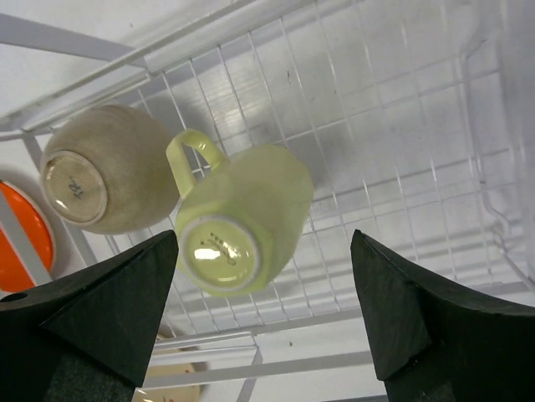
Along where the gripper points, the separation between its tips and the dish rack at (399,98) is 16.5 cm.
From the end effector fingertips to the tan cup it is 15.2 cm.
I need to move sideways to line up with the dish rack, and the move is 11.2 cm to the right.
